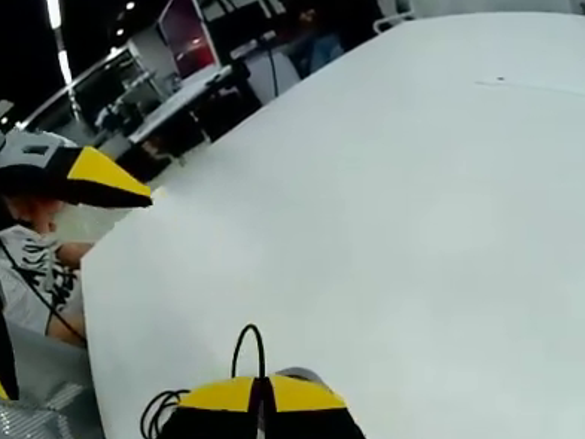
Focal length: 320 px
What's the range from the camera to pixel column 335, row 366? I'd say 16.8 cm.
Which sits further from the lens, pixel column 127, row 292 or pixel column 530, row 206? Pixel column 127, row 292 is farther.
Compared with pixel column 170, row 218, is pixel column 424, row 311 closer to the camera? yes
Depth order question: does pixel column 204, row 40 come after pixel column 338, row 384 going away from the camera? yes
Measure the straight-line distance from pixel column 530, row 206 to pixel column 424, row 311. 11.6 cm or so.
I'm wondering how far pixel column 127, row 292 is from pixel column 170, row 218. ~13.6 cm
